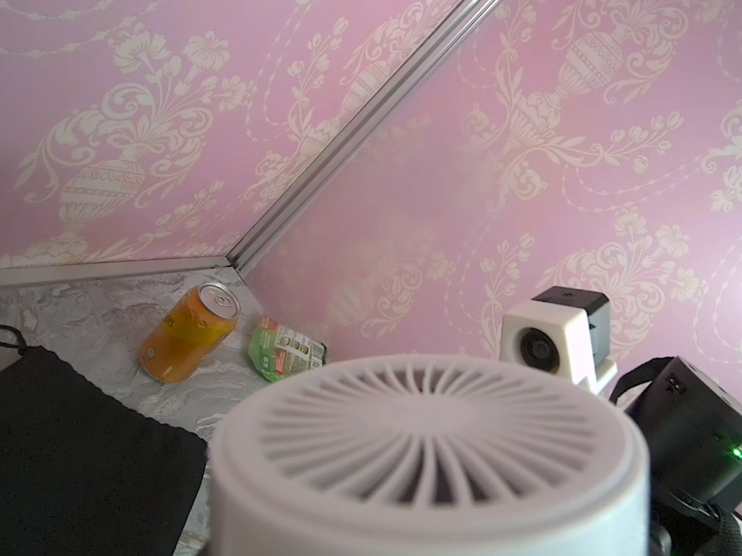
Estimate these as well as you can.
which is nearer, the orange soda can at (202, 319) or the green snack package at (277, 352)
The orange soda can.

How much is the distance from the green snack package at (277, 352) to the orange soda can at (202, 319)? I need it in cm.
22.1 cm.

